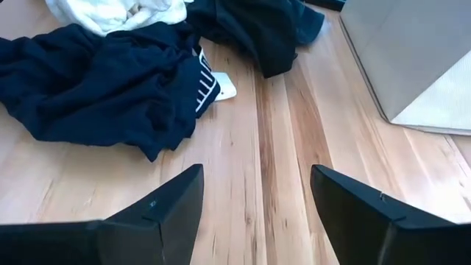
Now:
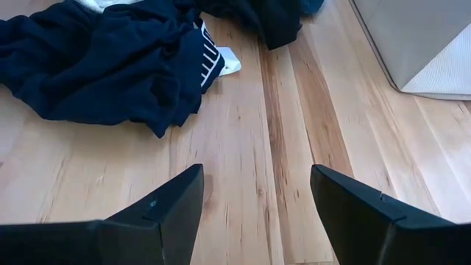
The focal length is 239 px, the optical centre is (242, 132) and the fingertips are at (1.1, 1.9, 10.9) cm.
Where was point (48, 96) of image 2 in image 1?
[44, 117]
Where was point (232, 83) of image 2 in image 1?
[227, 108]
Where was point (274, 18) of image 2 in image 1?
[271, 47]
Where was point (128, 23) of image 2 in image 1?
[128, 49]
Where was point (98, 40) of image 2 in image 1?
[98, 64]
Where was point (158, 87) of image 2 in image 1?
[153, 112]
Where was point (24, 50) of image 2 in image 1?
[24, 70]
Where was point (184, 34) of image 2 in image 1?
[182, 61]
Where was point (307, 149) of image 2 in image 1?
[298, 178]
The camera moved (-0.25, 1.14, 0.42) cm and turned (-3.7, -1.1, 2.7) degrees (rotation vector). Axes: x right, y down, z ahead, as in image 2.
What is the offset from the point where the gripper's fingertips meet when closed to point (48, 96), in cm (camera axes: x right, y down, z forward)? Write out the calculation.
In image 1: (44, 117)
Lens distortion: small
Corrected for the turn = (44, 117) rotated by (3.7, 1.1, -2.7) degrees = (50, 111)
Parallax in y = 111 - 96 = 15 px
Pixels from centre = 111 - 132 = -21 px
Depth = (focal length * move down - pixels from centre * move ahead) / parallax = (239 * 1.14 - (-21) * 0.42) / 15 = (272.46 - (-8.82)) / 15 = 281.28 / 15 = 18.8 cm
Right of the camera ≈ -15.5 cm
Down from the camera ≈ -2.9 cm
From the fingertips = (right, down, depth) - fingertips = (-15.5, -2.9, 18.8) - (1.1, 1.9, 10.9) = (-16.6, -4.8, 7.9) cm
Would the fingertips close on that exact spot? no
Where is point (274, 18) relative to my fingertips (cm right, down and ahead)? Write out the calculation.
In image 1: (271, 47)
Lens distortion: small, but the shift is too small to rely on once the turn is undone
Depth by eye ≈ 28.9 cm
Right of the camera ≈ 3.9 cm
Down from the camera ≈ -14.0 cm
From the fingertips = (right, down, depth) - fingertips = (3.9, -14.0, 28.9) - (1.1, 1.9, 10.9) = (2.8, -15.9, 18.0) cm
Would the fingertips close on that exact spot? no
